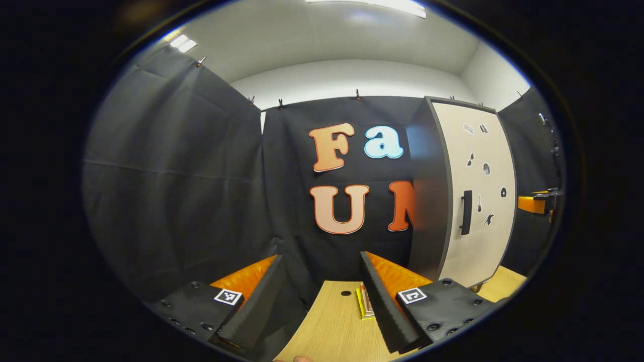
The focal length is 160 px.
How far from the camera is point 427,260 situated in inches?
18.15

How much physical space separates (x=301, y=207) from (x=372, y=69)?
1566mm

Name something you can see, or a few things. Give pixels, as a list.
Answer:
- cabinet (461, 195)
- coaster (363, 302)
- pale wood-grain table (332, 326)

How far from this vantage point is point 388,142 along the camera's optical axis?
0.901 metres

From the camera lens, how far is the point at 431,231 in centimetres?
47.9

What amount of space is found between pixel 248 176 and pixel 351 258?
808mm

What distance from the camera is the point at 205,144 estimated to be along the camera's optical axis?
0.527 meters

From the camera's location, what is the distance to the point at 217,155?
0.606 meters

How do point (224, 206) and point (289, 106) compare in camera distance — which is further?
point (289, 106)

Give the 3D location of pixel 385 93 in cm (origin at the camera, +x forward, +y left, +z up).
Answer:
(96.4, -48.7, 75.6)

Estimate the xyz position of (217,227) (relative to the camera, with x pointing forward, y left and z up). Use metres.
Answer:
(0.541, 0.426, -0.210)

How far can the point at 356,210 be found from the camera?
0.878 meters

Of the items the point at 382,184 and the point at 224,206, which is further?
the point at 382,184

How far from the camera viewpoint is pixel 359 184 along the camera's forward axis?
89.8 centimetres

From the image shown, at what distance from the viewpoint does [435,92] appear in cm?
104.0

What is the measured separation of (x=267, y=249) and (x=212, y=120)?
32.83 inches

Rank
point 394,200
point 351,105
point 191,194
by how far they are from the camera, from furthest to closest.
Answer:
point 351,105, point 394,200, point 191,194

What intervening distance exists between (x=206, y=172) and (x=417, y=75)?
1967 mm
